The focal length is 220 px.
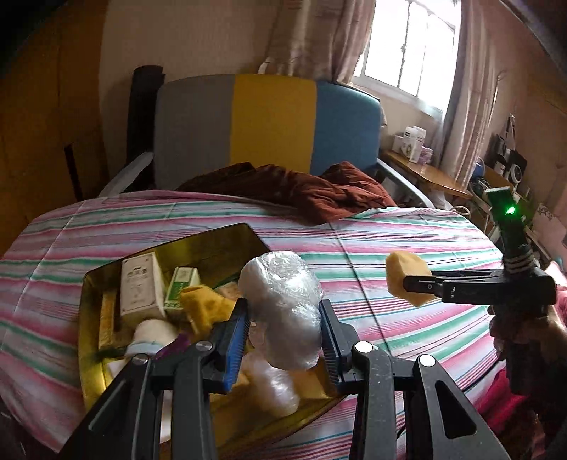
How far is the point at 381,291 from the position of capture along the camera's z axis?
0.334m

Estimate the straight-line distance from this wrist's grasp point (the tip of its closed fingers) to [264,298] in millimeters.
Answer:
24

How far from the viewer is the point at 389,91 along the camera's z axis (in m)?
1.059

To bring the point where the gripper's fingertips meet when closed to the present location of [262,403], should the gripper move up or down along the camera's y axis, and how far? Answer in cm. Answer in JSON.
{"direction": "down", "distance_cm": 10.9}

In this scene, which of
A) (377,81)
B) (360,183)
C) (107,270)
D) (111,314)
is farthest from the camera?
(377,81)

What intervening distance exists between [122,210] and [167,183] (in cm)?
55.4

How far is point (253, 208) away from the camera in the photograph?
473 millimetres

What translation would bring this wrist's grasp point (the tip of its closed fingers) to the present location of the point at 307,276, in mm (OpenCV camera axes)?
(15, -19, -10)

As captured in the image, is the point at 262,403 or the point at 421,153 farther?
the point at 421,153

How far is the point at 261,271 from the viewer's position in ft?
0.389

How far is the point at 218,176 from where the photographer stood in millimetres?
647

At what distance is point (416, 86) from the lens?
40.94 inches

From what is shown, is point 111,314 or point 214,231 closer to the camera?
point 111,314

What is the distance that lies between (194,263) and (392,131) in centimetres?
152.5

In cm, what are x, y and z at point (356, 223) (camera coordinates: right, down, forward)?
(17.3, -5.6, 48.5)

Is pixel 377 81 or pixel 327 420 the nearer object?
pixel 327 420

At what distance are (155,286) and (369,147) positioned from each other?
1114 mm

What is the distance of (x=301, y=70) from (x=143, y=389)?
128.4cm

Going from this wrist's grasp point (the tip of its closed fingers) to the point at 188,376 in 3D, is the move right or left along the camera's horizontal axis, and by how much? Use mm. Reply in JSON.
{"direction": "left", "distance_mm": 29}

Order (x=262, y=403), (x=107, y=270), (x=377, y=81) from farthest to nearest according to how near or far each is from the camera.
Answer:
(x=377, y=81)
(x=107, y=270)
(x=262, y=403)

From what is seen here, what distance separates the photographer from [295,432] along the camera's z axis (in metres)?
0.131

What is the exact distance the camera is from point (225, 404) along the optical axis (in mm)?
176

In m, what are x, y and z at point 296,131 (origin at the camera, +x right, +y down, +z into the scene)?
(0.067, -0.528, 0.884)

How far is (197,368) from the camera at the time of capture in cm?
6.1

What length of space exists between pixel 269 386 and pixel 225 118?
97.6 centimetres

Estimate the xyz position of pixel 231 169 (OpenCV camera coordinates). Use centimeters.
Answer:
(-15.6, -24.3, 63.3)

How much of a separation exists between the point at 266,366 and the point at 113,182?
778mm
